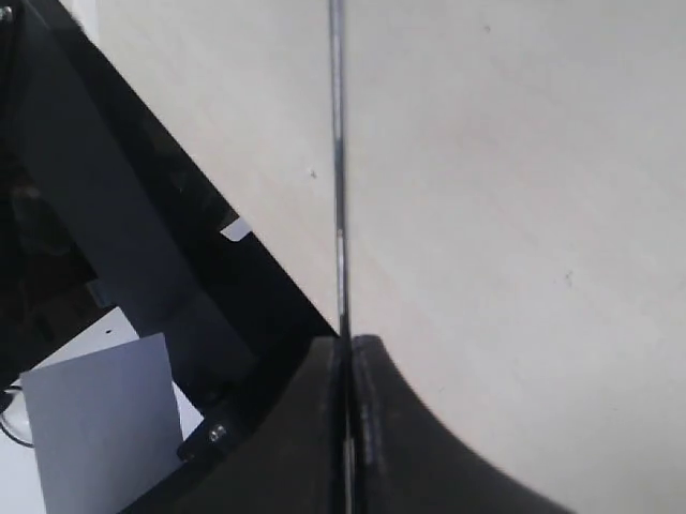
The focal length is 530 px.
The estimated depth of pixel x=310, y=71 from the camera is 8.4 inches.
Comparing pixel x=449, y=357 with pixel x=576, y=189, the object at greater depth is pixel x=449, y=357.
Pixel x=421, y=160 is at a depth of 7.7 inches.
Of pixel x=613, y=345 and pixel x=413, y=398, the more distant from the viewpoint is pixel x=613, y=345.
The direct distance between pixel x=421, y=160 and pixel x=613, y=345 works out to 3.5 inches.
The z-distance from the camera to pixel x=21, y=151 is 14.0 inches.
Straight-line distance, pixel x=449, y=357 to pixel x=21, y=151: 12.3 inches.
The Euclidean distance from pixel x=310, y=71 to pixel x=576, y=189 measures 4.4 inches.
